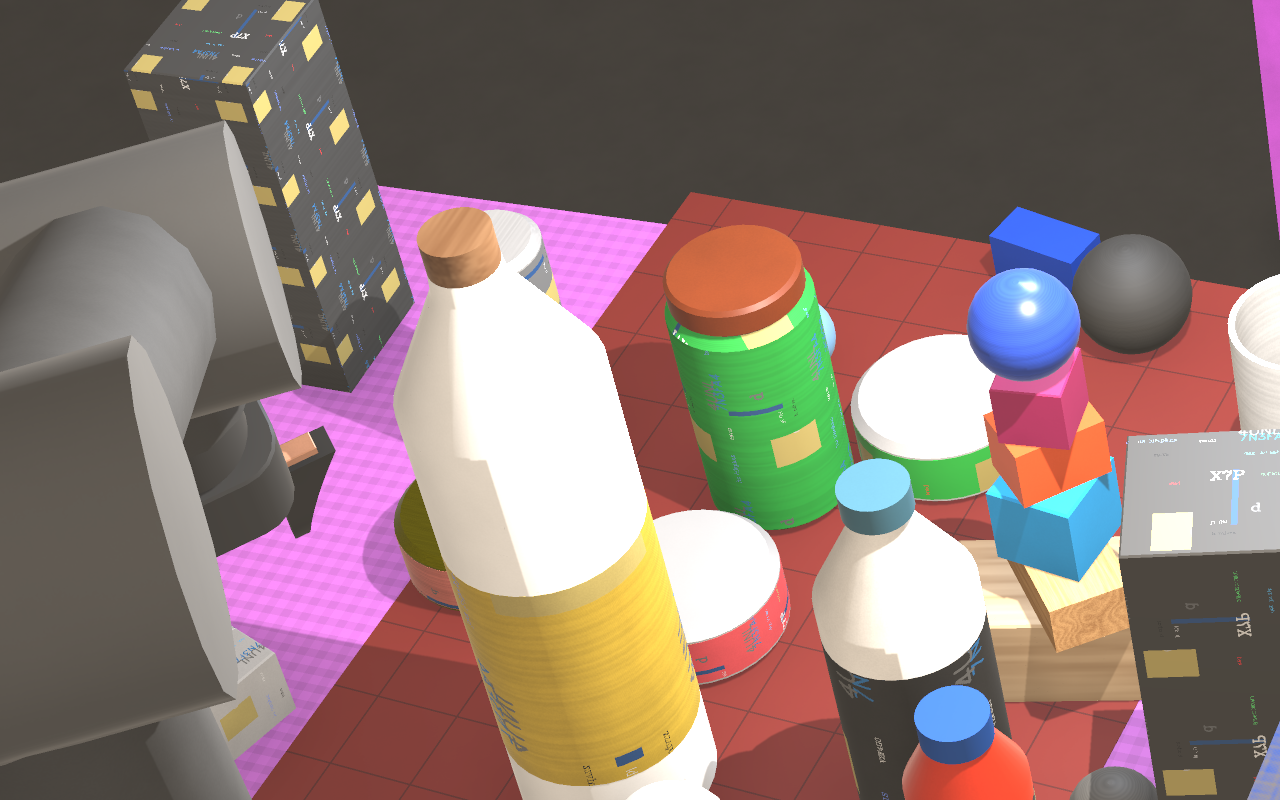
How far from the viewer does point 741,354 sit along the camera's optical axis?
1.634 metres

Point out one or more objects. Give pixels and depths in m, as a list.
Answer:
- cube (1057, 525): 1.528 m

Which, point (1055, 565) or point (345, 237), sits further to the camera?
point (345, 237)

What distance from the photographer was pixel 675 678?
155.3cm

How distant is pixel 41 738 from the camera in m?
0.955

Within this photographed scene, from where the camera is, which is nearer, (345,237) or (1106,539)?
(1106,539)

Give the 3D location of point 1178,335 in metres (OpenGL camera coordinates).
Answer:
(0.257, 0.031, -1.757)

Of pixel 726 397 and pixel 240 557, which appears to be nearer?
pixel 726 397

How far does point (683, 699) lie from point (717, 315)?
0.577ft

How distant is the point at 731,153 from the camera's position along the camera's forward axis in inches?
128.53

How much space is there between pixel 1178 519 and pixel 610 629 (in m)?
0.245

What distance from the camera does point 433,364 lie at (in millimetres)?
1436

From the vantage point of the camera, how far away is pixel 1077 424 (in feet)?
4.965

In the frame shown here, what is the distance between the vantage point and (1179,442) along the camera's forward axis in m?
1.437

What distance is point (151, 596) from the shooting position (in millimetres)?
930

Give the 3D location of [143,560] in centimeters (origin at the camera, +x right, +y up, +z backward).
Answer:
(-12.5, -4.0, -92.8)

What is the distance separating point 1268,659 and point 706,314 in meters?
0.325

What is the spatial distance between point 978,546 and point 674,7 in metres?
1.892
